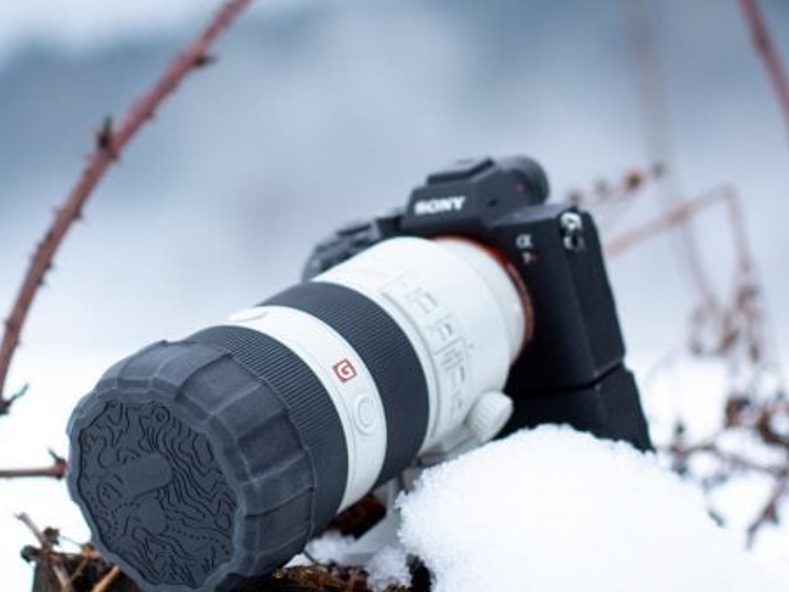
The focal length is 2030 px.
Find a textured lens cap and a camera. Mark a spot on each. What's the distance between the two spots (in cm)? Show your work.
Textured lens cap: pixel (189, 472), depth ≈ 80.5 cm
Camera: pixel (352, 379), depth ≈ 86.2 cm
Offset in the image plane ≈ 7.5 cm
Depth offset = 86.2 - 80.5 = 5.7 cm
Total distance = √(offset in the image plane² + depth offset²) = √(7.5² + 5.7²) = 9.4 cm
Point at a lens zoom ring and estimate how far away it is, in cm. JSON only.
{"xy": [298, 408], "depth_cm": 81.9}
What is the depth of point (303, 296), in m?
0.91
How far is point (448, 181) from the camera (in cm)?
105.6
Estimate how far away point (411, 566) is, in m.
0.90
